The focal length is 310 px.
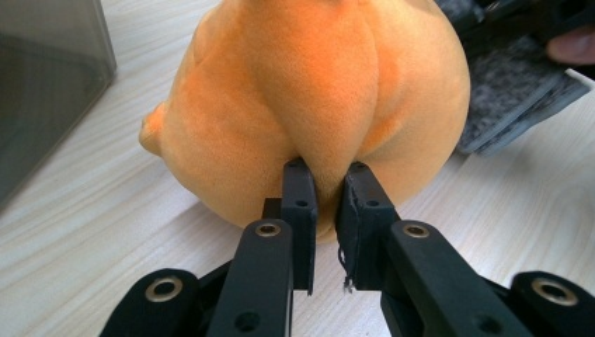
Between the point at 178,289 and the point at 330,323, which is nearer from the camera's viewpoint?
the point at 178,289

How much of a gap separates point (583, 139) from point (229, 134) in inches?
12.24

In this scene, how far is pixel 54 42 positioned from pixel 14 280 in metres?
0.126

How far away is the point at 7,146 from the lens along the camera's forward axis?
0.171 m

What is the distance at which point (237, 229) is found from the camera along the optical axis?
16.9 cm

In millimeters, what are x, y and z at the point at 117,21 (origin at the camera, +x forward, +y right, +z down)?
(254, -152, -124)

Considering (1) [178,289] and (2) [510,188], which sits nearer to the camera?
(1) [178,289]

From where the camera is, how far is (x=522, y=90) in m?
0.167

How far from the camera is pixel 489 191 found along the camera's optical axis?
0.212 metres

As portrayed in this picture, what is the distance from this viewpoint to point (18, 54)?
193mm

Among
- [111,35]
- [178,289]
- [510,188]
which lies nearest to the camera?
[178,289]

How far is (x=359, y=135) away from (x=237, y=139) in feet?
0.125

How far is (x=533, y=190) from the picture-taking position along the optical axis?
21.9cm

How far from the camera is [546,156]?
0.242m

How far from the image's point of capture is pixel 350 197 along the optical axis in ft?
0.273

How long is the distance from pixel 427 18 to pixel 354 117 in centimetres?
5.4

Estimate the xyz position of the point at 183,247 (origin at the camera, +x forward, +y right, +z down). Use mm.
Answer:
(159, -60, 41)

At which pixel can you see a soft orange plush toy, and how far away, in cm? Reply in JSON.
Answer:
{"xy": [316, 90], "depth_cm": 9.1}
